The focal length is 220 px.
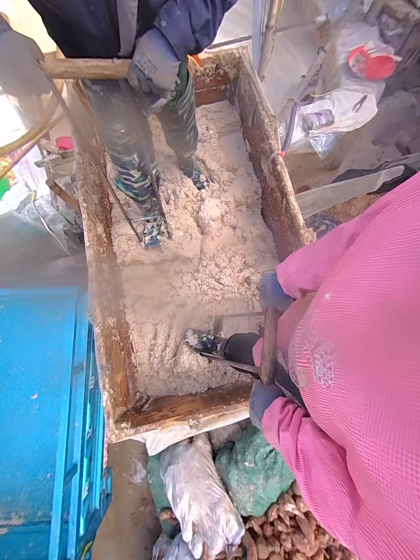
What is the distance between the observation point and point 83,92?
0.651m

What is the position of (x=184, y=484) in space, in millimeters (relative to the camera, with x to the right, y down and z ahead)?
(-175, 1411, 1487)

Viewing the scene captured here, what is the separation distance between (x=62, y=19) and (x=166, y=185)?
924mm

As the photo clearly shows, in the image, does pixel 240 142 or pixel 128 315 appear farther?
pixel 240 142

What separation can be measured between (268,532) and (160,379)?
1.370 m

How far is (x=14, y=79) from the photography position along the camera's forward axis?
46.8cm

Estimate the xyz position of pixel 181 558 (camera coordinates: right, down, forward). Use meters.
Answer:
(-0.203, 1.977, 1.534)

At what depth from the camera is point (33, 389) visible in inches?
67.03

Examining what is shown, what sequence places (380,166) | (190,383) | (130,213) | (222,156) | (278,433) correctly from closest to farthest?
(278,433), (190,383), (130,213), (222,156), (380,166)

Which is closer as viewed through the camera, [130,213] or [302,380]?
[302,380]

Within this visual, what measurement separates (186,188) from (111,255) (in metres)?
0.612

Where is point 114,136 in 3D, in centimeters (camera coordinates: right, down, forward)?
(-31.1, -46.9, 70.5)

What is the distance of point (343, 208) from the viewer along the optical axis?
243.3cm

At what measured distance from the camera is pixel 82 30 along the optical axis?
463 millimetres

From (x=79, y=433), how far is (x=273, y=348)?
4.557 ft

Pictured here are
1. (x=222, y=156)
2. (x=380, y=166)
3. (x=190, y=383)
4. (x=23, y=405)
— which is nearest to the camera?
(x=190, y=383)

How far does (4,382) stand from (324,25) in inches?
148.45

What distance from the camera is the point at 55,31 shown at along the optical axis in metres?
0.496

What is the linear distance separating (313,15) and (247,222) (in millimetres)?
1761

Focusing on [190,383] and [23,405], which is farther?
[23,405]

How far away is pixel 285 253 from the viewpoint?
3.953 feet

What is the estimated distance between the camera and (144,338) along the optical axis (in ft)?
3.943

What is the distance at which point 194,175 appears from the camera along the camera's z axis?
142.3cm
